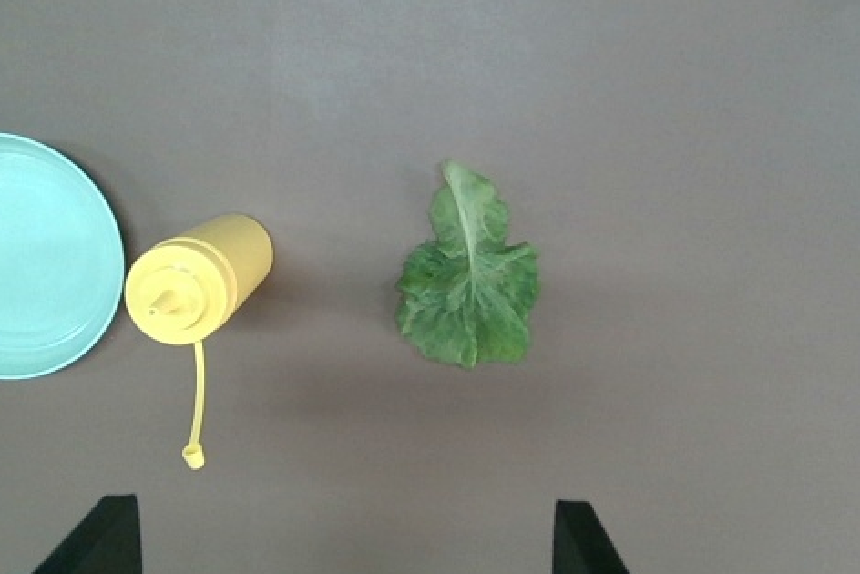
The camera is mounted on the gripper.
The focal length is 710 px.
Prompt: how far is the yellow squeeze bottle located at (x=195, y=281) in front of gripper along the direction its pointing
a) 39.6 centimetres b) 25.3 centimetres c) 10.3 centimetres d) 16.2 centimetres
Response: b

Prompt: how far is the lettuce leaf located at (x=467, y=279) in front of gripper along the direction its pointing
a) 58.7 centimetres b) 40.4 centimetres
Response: b

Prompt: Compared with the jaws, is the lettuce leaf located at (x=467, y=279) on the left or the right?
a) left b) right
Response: b

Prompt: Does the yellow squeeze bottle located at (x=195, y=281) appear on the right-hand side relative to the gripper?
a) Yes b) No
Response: b

